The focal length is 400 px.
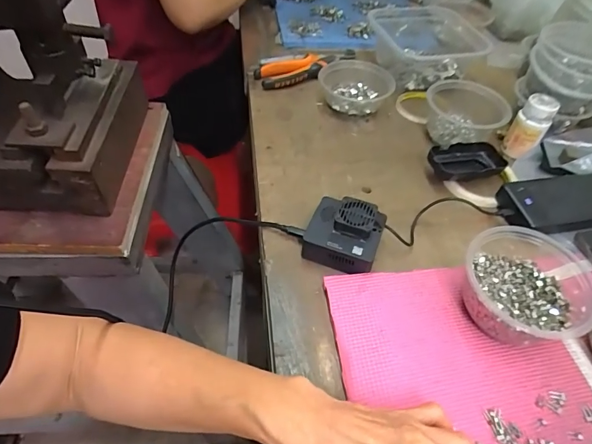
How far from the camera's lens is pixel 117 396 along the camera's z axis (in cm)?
29.7

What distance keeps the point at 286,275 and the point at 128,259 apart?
210 mm

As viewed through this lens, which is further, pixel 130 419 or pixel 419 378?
pixel 419 378

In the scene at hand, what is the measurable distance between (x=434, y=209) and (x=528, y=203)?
110 millimetres

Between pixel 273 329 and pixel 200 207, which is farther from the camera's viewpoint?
pixel 200 207

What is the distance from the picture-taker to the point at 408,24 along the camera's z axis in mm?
743

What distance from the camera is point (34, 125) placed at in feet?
1.426

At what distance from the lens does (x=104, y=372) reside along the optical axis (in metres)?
0.296

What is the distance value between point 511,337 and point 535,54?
1.375 feet

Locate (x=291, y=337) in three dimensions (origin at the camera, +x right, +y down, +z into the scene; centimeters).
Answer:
(-0.4, 11.0, 37.3)

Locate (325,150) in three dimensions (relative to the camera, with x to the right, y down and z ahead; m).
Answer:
(0.041, -0.099, 0.551)

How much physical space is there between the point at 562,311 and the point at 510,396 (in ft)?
0.306

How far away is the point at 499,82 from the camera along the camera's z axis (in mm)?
748

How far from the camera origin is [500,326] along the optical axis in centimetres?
34.0

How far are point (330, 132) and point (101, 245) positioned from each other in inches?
13.29

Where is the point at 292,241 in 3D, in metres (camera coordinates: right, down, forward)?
(-0.003, 0.022, 0.445)

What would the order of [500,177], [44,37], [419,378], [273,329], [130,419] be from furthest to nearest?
1. [500,177]
2. [44,37]
3. [273,329]
4. [419,378]
5. [130,419]

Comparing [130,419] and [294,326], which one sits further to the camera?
[294,326]

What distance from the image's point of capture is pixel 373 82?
2.086 ft

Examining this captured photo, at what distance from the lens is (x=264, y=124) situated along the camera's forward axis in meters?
0.580

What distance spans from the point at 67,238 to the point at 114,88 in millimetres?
207

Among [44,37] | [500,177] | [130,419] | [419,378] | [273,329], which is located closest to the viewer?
[130,419]

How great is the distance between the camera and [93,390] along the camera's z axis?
298 mm
